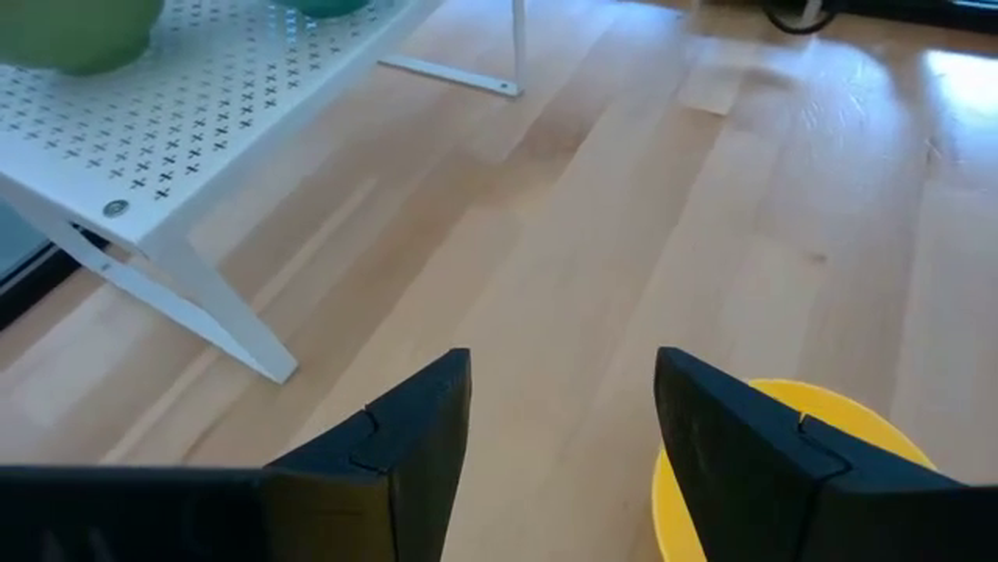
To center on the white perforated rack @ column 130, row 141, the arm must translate left.
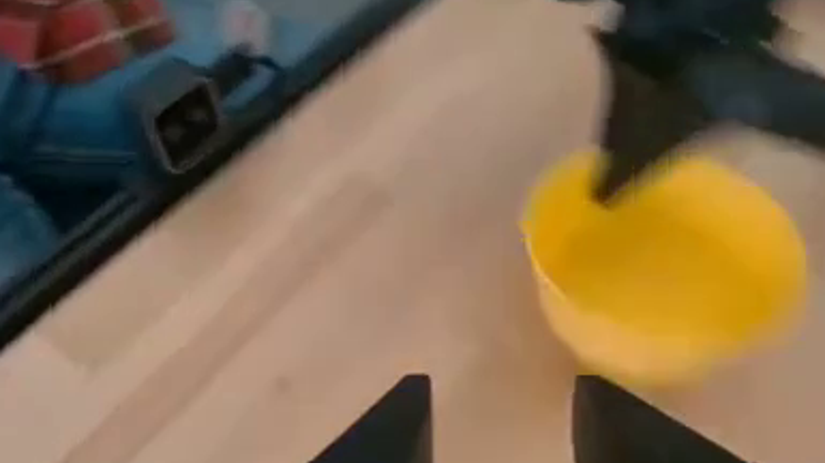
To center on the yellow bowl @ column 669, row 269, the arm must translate right.
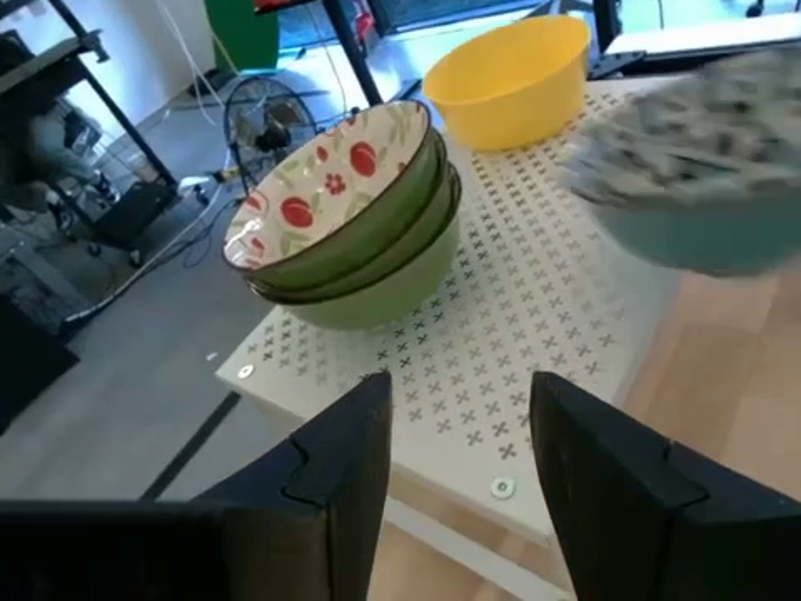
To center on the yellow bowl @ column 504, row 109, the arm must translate right.
